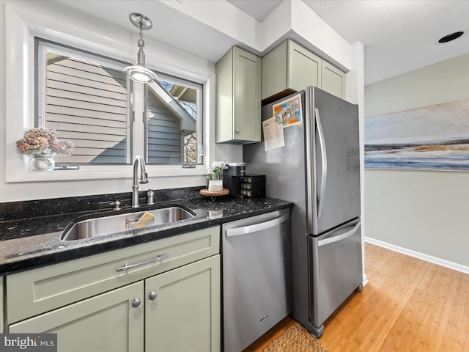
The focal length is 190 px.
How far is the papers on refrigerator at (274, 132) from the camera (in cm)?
167.1
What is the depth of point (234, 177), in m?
1.76
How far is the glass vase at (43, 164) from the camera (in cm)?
112.4
